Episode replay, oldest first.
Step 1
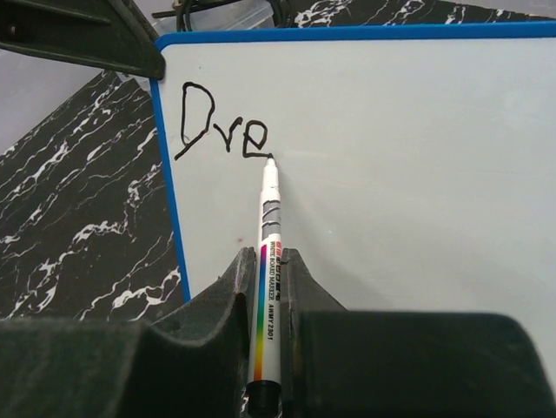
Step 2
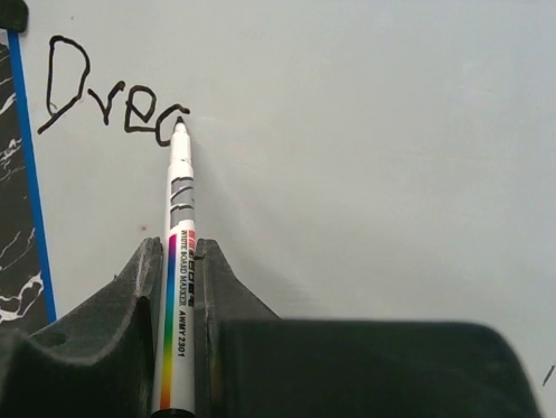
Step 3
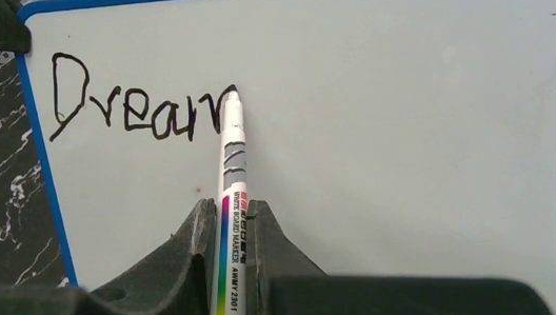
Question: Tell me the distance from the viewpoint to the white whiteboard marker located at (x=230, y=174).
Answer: 6.2 inches

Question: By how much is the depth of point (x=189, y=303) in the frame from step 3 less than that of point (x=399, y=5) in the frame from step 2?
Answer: 3.9 inches

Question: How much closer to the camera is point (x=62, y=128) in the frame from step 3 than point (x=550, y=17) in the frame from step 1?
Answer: 6.8 inches

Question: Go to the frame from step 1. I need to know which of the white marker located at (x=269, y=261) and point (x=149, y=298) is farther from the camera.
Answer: point (x=149, y=298)

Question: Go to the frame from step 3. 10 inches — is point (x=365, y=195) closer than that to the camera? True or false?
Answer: true

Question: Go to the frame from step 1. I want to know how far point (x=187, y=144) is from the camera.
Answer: 9.0 inches

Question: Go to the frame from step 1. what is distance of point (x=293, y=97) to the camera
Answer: 7.5 inches

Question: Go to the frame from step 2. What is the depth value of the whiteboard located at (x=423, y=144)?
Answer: 7.2 inches

